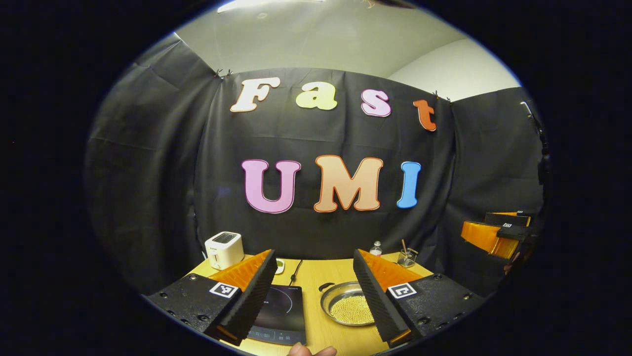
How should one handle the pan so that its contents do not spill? Keep it level and move slowly.
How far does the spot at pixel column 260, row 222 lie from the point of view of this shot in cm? 73.5 cm
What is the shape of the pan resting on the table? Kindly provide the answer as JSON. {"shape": "round"}
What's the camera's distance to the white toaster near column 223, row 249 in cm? 51.2 cm
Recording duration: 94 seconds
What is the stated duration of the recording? The stated duration of the recording is 94 seconds.
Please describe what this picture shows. The picture is a fisheye view of a wooden table with several kitchen items in front of a black curtain bearing colourful letters, with gripper jaws in the foreground.
